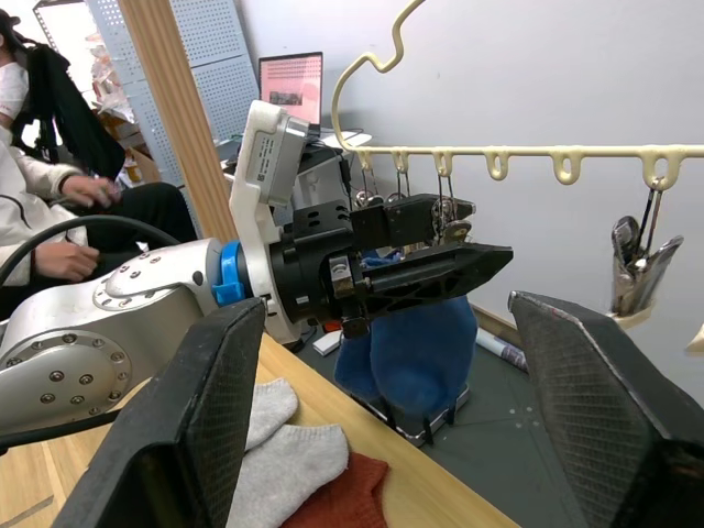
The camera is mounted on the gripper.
- whether the surface at (663, 397) is farther from the viewer than the surface at (319, 162)
- no
- does the surface at (69, 277) sit further than 200 centimeters away from the lens
- no
- Please report the distance between the lens and the person at pixel (45, 166). No need to be exact. Reply in plain English.
- It's roughly 100 centimeters from the lens.
- Which of the surface at (61, 314) and the surface at (187, 146) is at the front, depth-wise? Reply in plain English.
- The surface at (61, 314) sits closer.
- Quick check: how far is the person at pixel (45, 166) from the surface at (547, 339)? No need to be exact. Reply in plain English.
- Approximately 121 centimeters.
- The surface at (477, 508) and the surface at (61, 314): distance? No need to be exact. Reply in plain English.
- They're about 31 centimeters apart.
